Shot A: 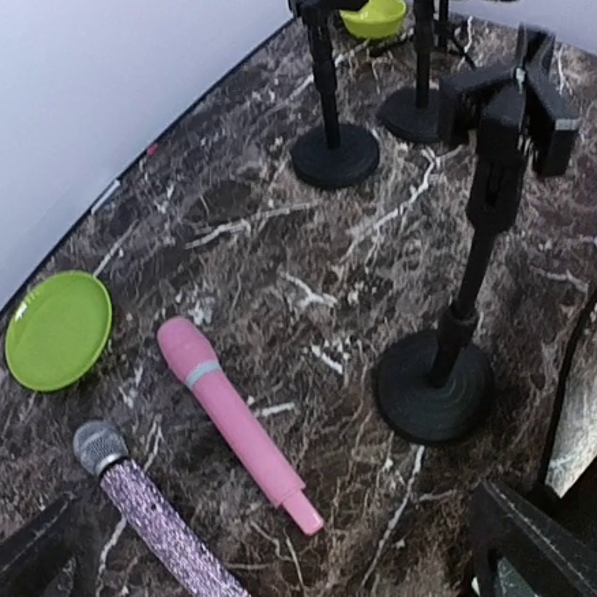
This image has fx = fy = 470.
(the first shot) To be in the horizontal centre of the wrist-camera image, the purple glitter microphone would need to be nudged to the right.
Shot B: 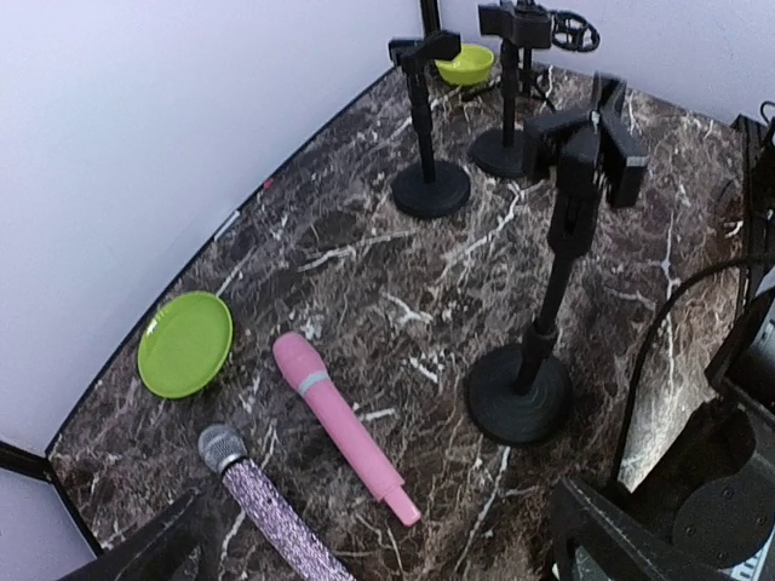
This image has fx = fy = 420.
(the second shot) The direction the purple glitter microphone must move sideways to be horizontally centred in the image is right.
